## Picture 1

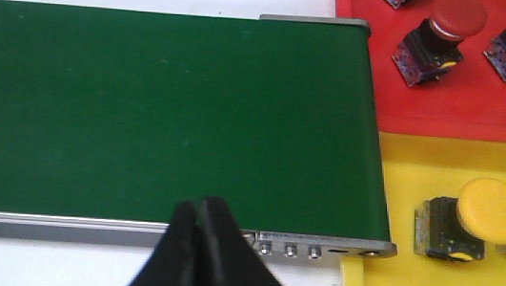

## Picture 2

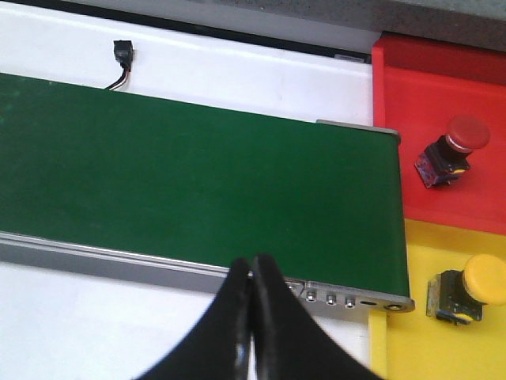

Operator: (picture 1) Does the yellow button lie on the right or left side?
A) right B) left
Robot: A
